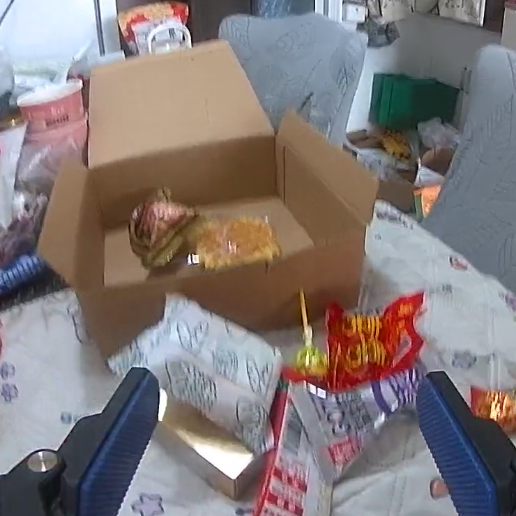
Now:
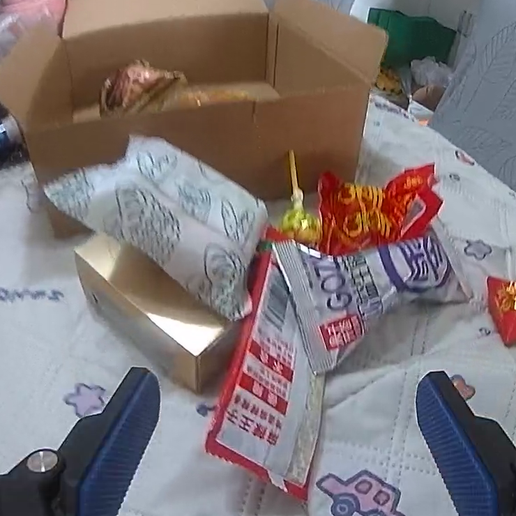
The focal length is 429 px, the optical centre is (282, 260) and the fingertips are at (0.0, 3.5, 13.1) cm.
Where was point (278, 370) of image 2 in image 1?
[295, 485]
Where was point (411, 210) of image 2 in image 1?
[402, 342]
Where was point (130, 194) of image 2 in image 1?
[176, 366]
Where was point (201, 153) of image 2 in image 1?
[226, 311]
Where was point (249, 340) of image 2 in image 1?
[272, 468]
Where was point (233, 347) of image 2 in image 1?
[261, 472]
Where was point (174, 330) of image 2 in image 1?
[216, 458]
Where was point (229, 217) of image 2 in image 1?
[252, 373]
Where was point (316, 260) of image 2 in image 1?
[322, 400]
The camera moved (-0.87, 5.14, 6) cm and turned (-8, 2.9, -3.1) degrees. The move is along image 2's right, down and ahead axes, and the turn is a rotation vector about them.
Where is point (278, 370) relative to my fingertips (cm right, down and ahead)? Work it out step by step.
Match in image 1: (295, 485)
Lens distortion: too large to triangulate
Depth by eye ≈ 18.3 cm
Right of the camera = (x - centre x) · depth / focal length = (278 - 282) · 18.3 / 429 = -0.2 cm
Down from the camera = (y - centre y) · depth / focal length = (370 - 260) · 18.3 / 429 = 4.7 cm
Offset = (right, down, depth) - fingertips = (-0.2, 4.7, 18.3) - (0.0, 3.5, 13.1) = (-0.2, 1.2, 5.2) cm
Is that point where the fingertips would close? no
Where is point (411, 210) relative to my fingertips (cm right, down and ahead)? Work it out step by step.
Match in image 1: (402, 342)
Lens distortion: too large to triangulate
Depth by eye ≈ 25.2 cm
Right of the camera ≈ 7.9 cm
Down from the camera ≈ -3.0 cm
Offset = (right, down, depth) - fingertips = (7.9, -3.0, 25.2) - (0.0, 3.5, 13.1) = (7.9, -6.5, 12.1) cm
Is that point where the fingertips would close? no
